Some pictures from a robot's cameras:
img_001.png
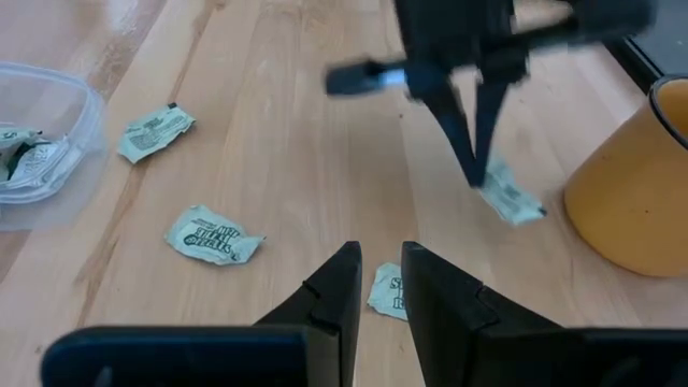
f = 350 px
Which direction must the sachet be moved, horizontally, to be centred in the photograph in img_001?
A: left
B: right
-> A: left
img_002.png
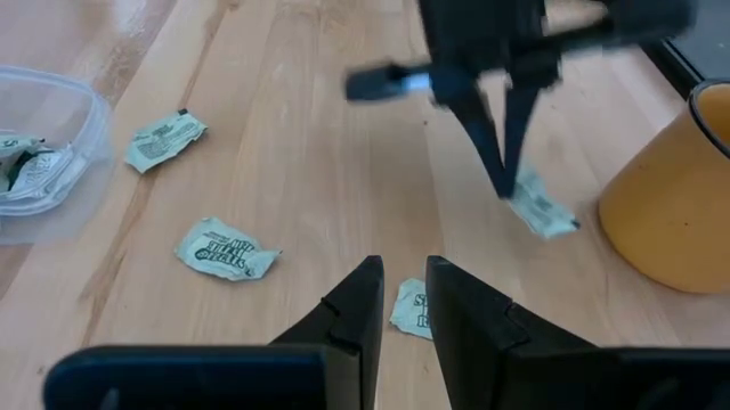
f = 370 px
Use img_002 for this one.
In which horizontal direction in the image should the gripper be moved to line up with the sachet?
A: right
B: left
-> A: right
